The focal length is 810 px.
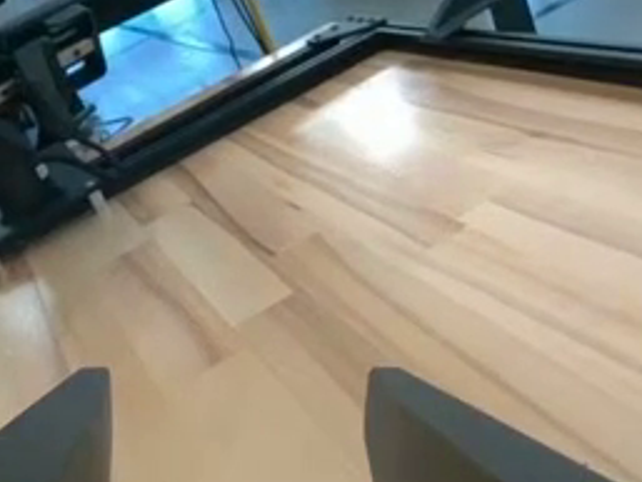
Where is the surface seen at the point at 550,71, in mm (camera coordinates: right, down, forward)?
(157, -120, 611)

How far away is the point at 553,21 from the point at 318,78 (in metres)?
2.68

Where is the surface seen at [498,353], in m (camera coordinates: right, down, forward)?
(0.074, 0.049, 0.367)

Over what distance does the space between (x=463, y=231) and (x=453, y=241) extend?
0.01 meters

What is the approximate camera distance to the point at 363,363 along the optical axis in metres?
0.39

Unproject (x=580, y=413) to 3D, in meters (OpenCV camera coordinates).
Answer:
(0.095, 0.065, 0.323)

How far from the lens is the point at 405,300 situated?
16.76 inches

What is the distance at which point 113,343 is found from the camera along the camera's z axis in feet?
1.59

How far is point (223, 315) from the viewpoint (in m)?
0.47

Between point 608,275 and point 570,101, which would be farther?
point 570,101

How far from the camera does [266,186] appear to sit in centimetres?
61.2

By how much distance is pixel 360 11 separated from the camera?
439.2cm

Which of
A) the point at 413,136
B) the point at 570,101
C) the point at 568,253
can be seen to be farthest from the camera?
the point at 413,136

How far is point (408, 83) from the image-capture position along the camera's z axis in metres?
0.70

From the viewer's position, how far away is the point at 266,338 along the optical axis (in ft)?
1.43

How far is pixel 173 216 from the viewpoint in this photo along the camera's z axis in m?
0.63

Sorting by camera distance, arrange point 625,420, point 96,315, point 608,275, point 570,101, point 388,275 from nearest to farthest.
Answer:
point 625,420, point 608,275, point 388,275, point 96,315, point 570,101

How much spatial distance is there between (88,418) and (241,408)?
0.31 m

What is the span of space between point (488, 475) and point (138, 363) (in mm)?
399

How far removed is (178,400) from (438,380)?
0.13 metres

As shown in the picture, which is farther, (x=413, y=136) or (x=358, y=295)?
(x=413, y=136)

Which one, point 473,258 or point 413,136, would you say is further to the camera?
point 413,136

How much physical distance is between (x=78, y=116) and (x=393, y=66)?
0.32 metres
